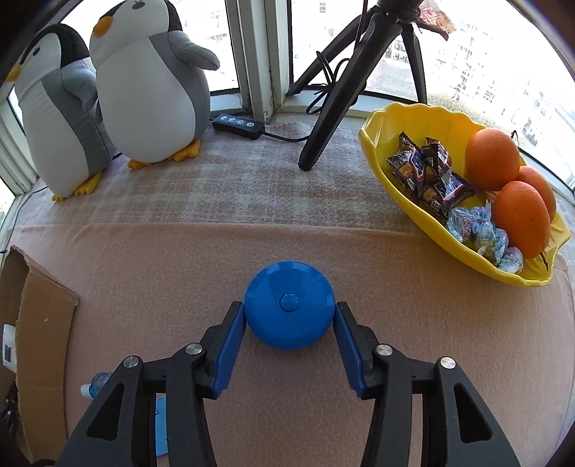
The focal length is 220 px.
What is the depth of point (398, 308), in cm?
13.2
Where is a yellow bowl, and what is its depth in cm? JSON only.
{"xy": [420, 120], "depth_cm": 17.7}
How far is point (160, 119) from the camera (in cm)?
16.2
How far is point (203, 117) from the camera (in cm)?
19.5
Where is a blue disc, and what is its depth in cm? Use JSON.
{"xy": [290, 300], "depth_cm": 11.2}
